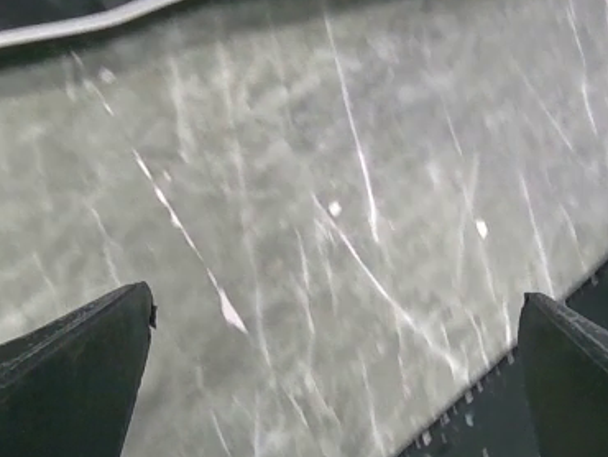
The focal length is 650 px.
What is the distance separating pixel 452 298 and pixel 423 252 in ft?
0.112

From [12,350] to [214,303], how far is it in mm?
232

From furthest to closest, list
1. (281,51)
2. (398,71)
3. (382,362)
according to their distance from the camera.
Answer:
1. (398,71)
2. (281,51)
3. (382,362)

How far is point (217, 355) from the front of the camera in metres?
0.329

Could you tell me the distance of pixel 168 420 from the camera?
0.313m

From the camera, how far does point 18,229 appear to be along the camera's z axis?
308 mm

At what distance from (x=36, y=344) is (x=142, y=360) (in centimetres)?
4.3

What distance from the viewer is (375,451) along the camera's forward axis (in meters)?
0.349

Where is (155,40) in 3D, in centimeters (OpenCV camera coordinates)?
(-8.1, -10.3, 35.8)

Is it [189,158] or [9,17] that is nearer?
[9,17]

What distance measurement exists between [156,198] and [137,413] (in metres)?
0.106

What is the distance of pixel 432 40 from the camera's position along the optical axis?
43.9 cm

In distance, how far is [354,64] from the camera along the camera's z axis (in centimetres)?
40.7

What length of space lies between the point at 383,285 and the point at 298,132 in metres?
0.103

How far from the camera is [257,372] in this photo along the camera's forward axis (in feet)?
1.098

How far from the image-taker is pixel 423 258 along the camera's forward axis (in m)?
0.391

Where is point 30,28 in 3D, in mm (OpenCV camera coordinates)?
(-119, -88, 291)

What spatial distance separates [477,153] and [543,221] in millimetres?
68

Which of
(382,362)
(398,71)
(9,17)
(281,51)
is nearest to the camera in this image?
(9,17)

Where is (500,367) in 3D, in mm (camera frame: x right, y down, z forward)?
(123, 87, 394)

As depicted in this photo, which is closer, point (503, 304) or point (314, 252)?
point (314, 252)

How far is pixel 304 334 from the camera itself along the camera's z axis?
0.350 m

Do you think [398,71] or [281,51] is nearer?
[281,51]
